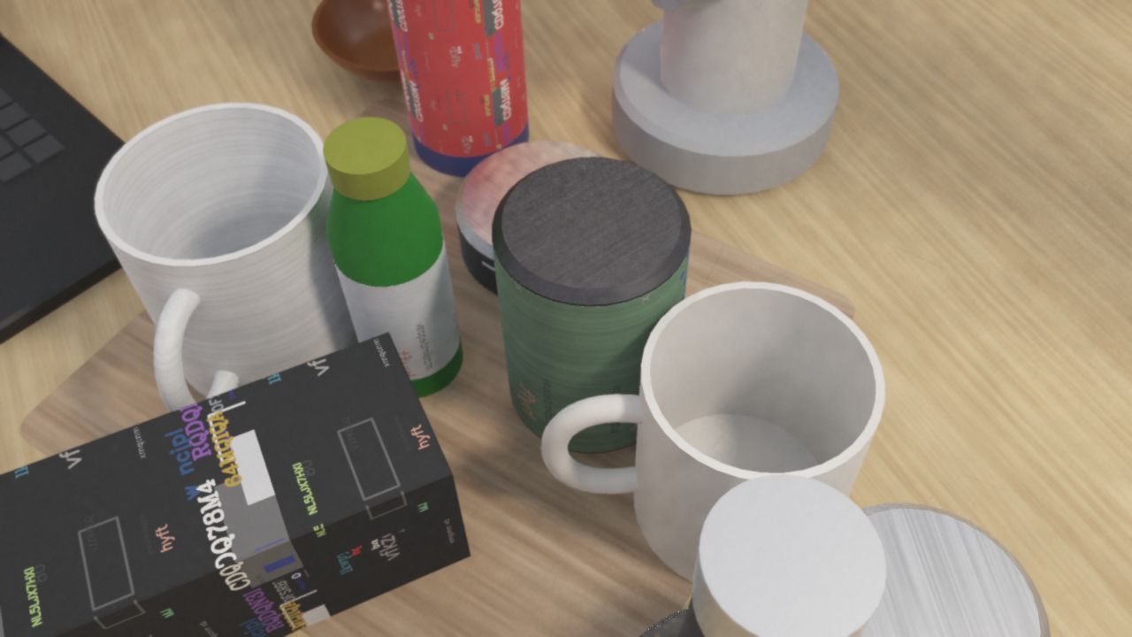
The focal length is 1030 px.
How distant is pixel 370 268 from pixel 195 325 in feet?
0.267

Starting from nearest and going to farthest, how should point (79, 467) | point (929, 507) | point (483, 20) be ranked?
1. point (929, 507)
2. point (79, 467)
3. point (483, 20)

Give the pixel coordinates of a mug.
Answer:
[217,210]

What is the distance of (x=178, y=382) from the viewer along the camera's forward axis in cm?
39.0

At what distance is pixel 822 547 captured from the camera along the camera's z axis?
0.553 feet

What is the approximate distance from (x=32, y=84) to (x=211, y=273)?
284 millimetres

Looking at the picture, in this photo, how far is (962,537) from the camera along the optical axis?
0.940 feet

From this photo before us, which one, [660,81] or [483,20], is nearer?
[483,20]

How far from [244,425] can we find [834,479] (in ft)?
0.687

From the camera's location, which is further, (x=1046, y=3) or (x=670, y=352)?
(x=1046, y=3)

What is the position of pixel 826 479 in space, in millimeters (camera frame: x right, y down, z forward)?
(86, 53, 340)

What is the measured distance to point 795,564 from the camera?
0.167 m

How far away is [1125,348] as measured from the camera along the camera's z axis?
0.473 metres

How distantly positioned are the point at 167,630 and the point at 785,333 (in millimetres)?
248

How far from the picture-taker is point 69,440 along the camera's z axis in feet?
1.493

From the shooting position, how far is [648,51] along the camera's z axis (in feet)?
1.823

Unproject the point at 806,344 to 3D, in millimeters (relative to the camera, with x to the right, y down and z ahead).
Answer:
(93, 10, 396)

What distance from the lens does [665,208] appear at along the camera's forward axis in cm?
38.1
